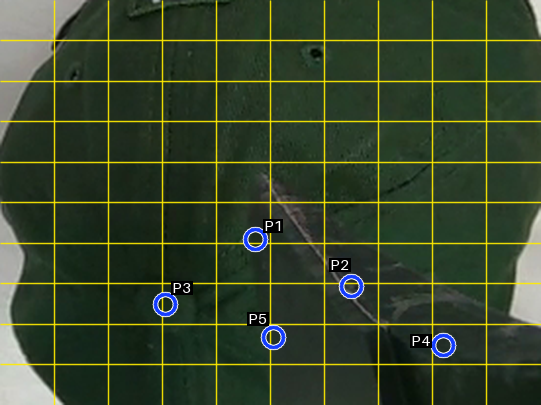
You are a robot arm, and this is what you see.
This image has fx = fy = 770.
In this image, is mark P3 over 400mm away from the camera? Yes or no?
No.
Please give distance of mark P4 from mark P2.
23mm.
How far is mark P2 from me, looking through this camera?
95mm.
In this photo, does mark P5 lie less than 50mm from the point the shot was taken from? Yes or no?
No.
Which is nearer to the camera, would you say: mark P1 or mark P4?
Mark P4.
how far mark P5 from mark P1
21mm.
